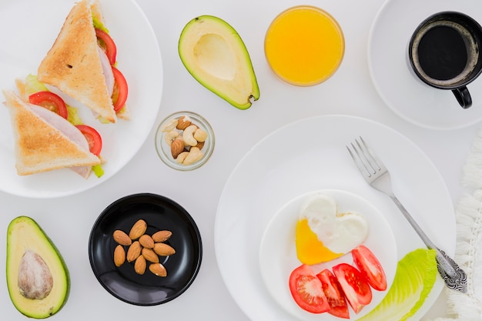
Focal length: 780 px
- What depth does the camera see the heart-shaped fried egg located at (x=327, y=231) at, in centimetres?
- about 79.3 cm
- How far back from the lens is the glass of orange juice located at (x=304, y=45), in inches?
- about 30.6 in
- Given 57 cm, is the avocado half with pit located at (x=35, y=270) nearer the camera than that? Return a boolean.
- false
